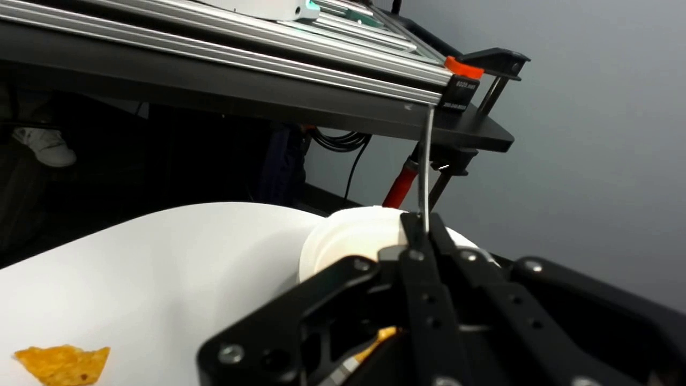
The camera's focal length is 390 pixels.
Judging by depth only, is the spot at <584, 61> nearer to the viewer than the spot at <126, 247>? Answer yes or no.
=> no
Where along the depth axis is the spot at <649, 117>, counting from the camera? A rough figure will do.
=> 1.3 metres
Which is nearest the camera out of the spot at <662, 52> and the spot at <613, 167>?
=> the spot at <662, 52>
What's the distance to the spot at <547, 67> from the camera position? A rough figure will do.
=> 1.3 metres
